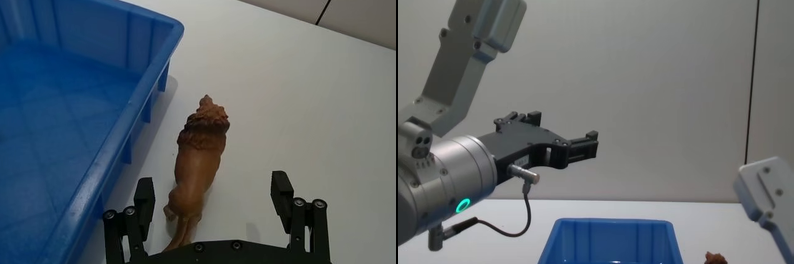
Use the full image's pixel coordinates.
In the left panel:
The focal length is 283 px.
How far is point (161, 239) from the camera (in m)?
0.20
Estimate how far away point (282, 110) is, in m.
0.33
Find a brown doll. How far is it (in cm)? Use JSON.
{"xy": [198, 153], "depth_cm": 18.8}
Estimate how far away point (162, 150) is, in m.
0.25
